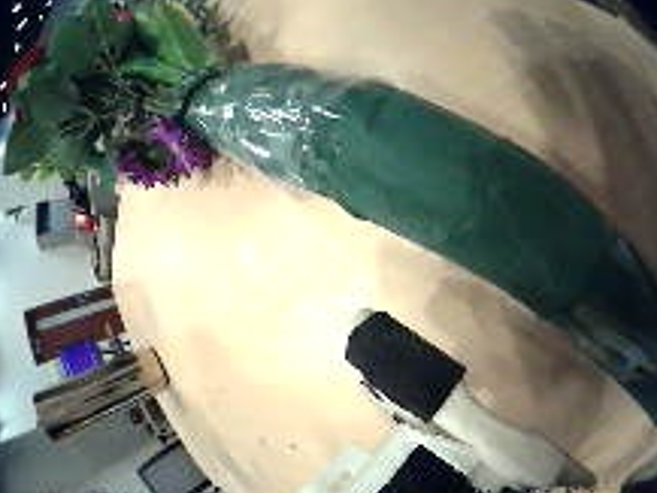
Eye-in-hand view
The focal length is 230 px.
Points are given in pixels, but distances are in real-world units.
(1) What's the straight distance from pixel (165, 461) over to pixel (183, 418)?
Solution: Approx. 1711 millimetres.
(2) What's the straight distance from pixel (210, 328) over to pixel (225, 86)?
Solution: Approx. 208 millimetres.
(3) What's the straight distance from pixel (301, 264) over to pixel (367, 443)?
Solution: Approx. 130 millimetres.
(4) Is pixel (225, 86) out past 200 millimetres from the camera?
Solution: No.
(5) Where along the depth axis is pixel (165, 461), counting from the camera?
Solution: Approx. 1015 millimetres.
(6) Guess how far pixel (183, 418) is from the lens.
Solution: Approx. 361 millimetres.
